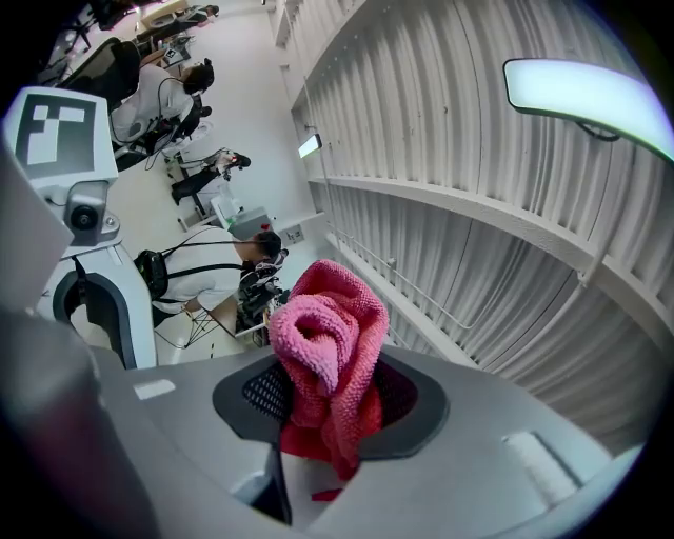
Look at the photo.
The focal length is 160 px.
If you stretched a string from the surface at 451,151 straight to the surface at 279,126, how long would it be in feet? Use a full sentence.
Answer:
The segment joining the surface at 451,151 and the surface at 279,126 has a length of 10.8 ft.
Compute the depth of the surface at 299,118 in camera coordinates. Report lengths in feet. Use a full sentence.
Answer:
In this image, the depth of the surface at 299,118 is roughly 8.4 ft.
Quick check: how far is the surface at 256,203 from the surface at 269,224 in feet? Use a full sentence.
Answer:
The segment joining the surface at 256,203 and the surface at 269,224 has a length of 2.1 ft.
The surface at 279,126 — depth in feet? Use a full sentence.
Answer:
From the viewpoint of this photo, the surface at 279,126 is 8.4 ft away.
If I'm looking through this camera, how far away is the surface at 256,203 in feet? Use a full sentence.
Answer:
The surface at 256,203 lies at roughly 10.1 ft from the camera.
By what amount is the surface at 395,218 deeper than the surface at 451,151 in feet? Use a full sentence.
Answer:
Subtracting the depth of the surface at 451,151 from that of the surface at 395,218 gives 3.0 ft.
